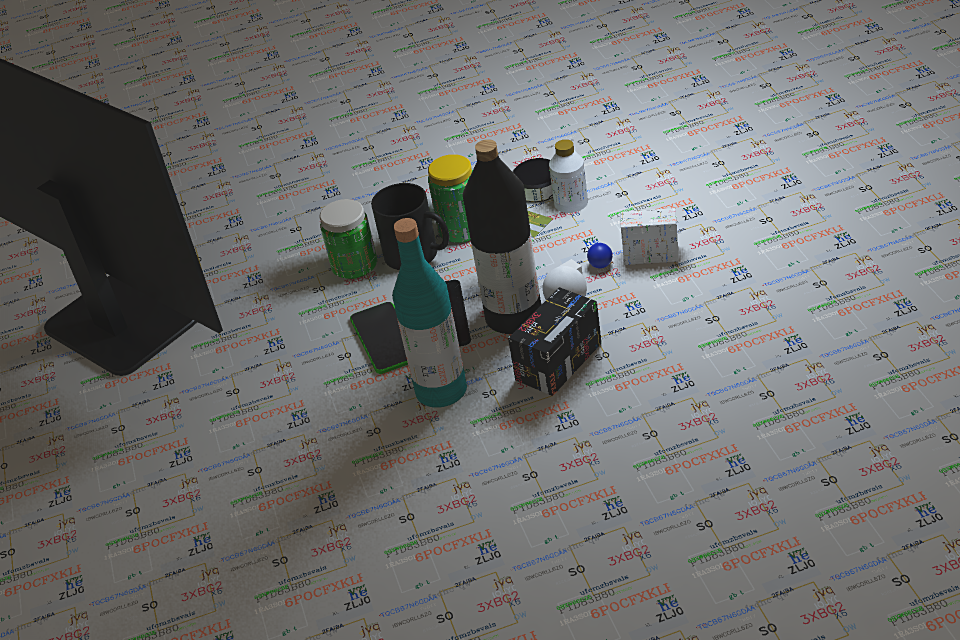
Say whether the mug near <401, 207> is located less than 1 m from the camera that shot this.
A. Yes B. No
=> B
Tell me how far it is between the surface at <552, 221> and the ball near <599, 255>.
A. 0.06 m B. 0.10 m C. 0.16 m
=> C
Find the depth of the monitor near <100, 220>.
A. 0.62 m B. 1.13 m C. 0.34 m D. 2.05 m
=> D
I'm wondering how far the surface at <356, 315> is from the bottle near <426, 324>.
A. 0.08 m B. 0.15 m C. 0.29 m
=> C
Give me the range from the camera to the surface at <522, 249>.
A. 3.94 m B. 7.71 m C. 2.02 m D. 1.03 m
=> C
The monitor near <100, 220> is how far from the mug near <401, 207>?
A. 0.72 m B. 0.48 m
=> B
